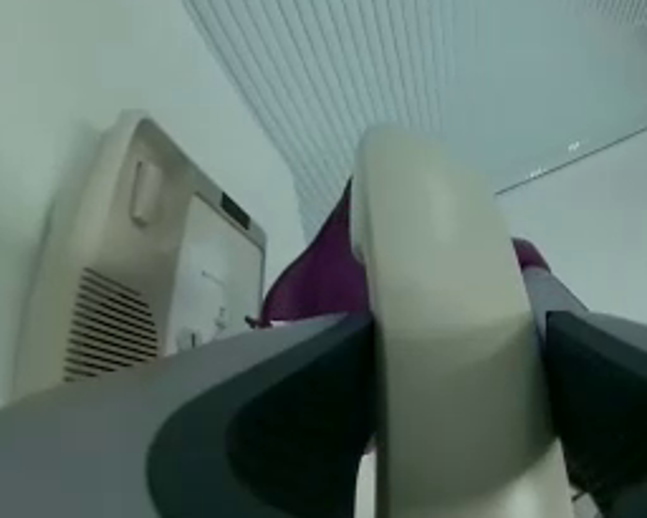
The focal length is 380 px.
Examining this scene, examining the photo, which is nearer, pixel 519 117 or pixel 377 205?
pixel 377 205

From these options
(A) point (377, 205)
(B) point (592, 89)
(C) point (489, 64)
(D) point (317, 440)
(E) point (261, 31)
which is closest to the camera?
(D) point (317, 440)

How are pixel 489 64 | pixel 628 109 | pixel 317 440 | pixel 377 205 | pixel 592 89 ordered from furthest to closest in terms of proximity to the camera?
1. pixel 628 109
2. pixel 592 89
3. pixel 489 64
4. pixel 377 205
5. pixel 317 440

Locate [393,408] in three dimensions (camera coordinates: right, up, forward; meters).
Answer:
(0.015, -0.036, 0.095)

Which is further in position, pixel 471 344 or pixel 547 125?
pixel 547 125

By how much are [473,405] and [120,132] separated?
0.637 ft

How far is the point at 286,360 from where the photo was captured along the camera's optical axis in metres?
0.080

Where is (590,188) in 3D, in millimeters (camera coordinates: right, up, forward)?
(862, 189, 1043)

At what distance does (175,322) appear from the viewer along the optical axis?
20.5 centimetres

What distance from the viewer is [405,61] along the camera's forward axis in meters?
0.615

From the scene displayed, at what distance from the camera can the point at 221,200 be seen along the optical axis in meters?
0.270

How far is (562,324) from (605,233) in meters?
1.218

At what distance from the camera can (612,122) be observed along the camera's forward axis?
2.948 ft

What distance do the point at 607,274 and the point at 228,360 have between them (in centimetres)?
122.3

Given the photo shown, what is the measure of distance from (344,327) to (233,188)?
46.4 cm

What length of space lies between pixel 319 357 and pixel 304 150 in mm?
756

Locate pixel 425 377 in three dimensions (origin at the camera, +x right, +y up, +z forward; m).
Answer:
(0.024, -0.030, 0.096)

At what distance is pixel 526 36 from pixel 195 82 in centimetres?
59.7

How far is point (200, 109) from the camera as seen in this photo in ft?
1.552

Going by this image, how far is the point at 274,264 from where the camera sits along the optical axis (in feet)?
2.013

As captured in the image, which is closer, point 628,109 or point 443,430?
point 443,430

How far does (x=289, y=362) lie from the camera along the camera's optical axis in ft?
0.261

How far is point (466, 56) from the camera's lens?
2.018 ft
